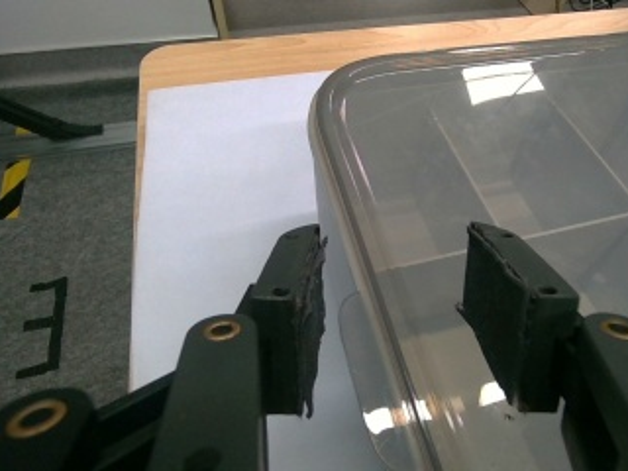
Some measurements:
At what distance from the camera does the point at [499, 67] appear?
Answer:
18.4 centimeters
Estimate how far from the lens the point at [593, 324] is.
Answer:
6.4 centimeters
depth check: the point at [40, 30] beyond the point at [75, 362]? True or false?
Answer:
true
The point at [275, 442] or the point at [269, 244]: which one is farther away from the camera?
Answer:
the point at [269, 244]
Tell me the distance between the camera and the point at [132, 379].
Answer:
18.2 centimeters
The point at [40, 30] is how far from the point at [275, 442]?
Answer:
135.2 centimeters
